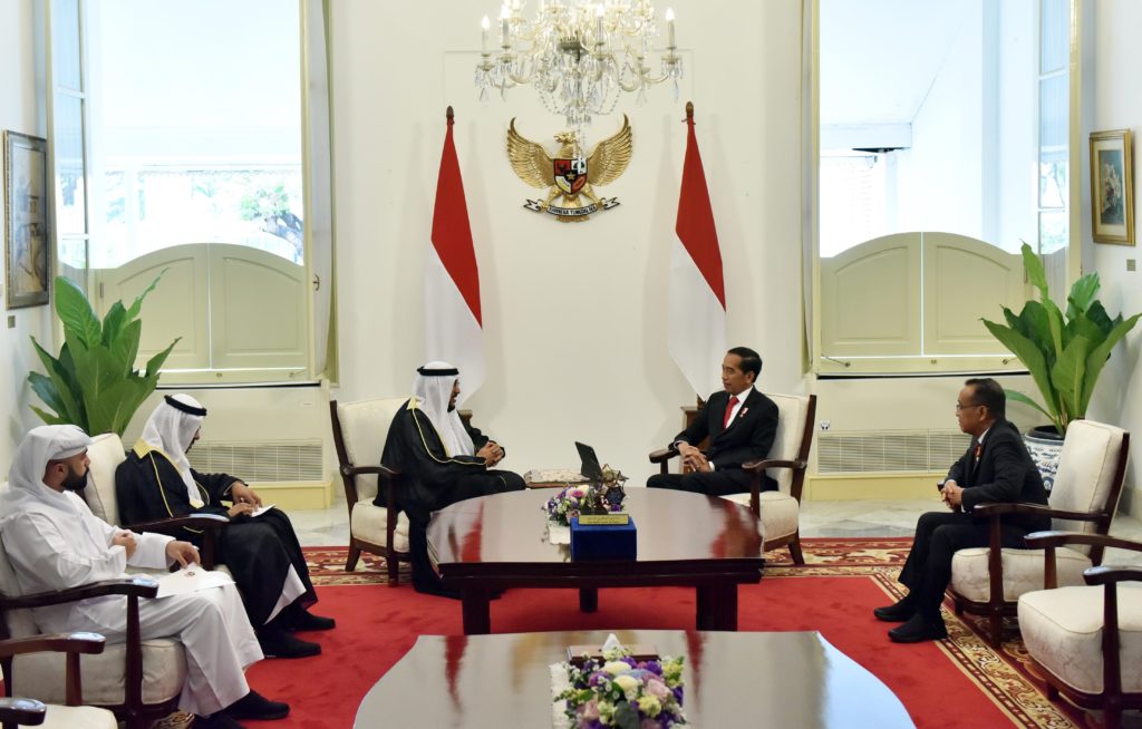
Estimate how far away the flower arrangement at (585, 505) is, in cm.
484.4
